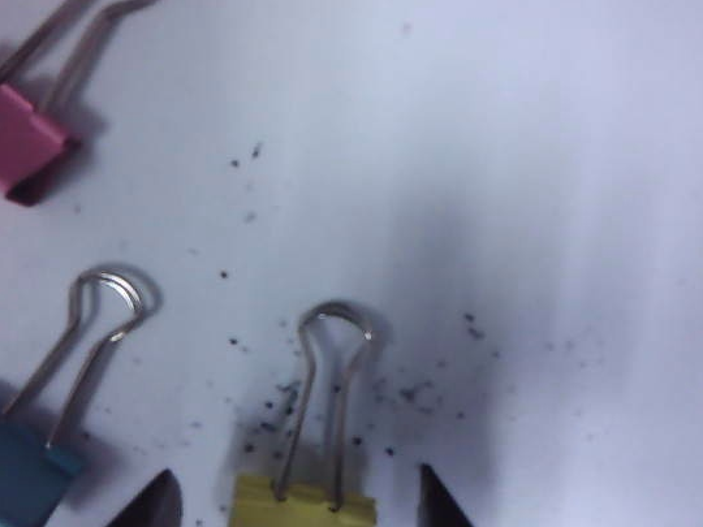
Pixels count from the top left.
Q1. What's the camera's distance to the yellow clip located at <302, 513>? I need it in inches. No need to be exact. Just the number.
A1. 4

